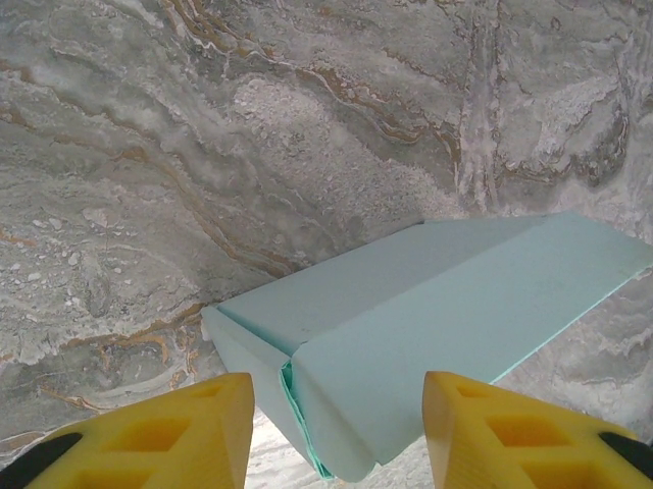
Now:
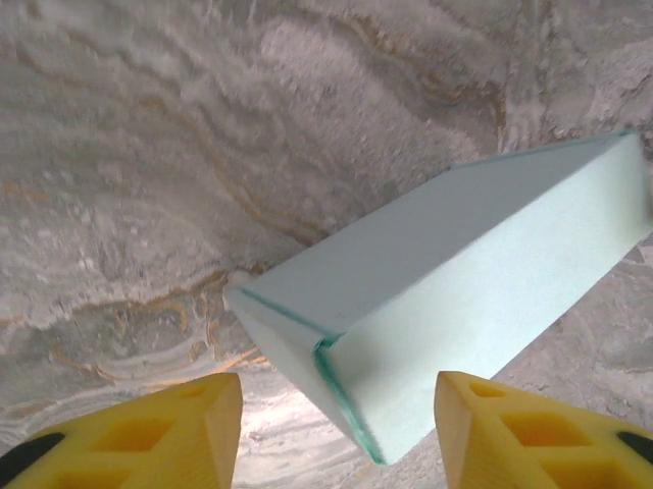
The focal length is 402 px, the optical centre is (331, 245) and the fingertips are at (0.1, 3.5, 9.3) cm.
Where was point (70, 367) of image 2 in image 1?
[57, 400]
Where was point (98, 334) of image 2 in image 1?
[84, 368]
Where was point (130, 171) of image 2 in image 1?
[114, 216]
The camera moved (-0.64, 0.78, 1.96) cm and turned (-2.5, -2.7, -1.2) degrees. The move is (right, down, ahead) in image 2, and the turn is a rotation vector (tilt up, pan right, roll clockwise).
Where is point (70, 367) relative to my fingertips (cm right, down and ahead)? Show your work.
Match in image 1: (57, 400)
Lens distortion: small, but there's too little parallax to triangulate reliably
Estimated depth: about 16.1 cm
Right of the camera: about -10.6 cm
Down from the camera: about 5.0 cm
Offset = (right, down, depth) - fingertips = (-10.6, 5.0, 16.1) - (0.1, 3.5, 9.3) = (-10.7, 1.5, 6.8) cm
Would the fingertips close on that exact spot? no
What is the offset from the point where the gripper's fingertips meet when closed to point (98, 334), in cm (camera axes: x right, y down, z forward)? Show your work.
Match in image 1: (84, 368)
Lens distortion: small, but there's too little parallax to triangulate reliably
Estimated depth: about 16.5 cm
Right of the camera = (x - centre x) * depth / focal length = (98 - 331) * 16.5 / 402 = -9.6 cm
Down from the camera = (y - centre y) * depth / focal length = (334 - 245) * 16.5 / 402 = 3.7 cm
Offset = (right, down, depth) - fingertips = (-9.6, 3.7, 16.5) - (0.1, 3.5, 9.3) = (-9.7, 0.2, 7.2) cm
Would the fingertips close on that exact spot? no
